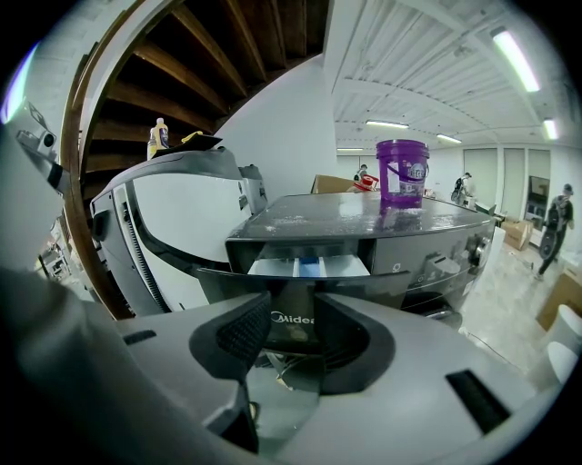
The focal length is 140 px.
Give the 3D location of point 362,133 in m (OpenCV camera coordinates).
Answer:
(2.282, -3.193, 3.747)

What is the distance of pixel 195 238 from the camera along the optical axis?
14.26 inches

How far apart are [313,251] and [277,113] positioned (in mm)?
1800

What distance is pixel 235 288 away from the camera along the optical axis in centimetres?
11.8

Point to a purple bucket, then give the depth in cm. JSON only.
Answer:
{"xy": [402, 173], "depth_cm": 31.4}

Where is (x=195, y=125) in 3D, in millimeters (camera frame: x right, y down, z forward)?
(-997, -1046, 1016)

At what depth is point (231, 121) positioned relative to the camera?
4.218ft

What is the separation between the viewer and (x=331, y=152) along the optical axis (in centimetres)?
153.2

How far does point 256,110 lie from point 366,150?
5.302 metres

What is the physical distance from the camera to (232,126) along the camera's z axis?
131.2cm

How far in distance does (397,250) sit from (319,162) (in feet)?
5.356

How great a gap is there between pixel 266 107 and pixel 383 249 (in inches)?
73.76

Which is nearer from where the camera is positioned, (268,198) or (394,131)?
(268,198)

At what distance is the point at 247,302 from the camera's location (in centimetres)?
8.8

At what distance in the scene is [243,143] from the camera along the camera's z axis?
1391 mm

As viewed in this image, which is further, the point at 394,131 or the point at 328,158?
the point at 394,131

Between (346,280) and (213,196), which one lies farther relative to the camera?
(213,196)

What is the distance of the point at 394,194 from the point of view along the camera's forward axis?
356 mm
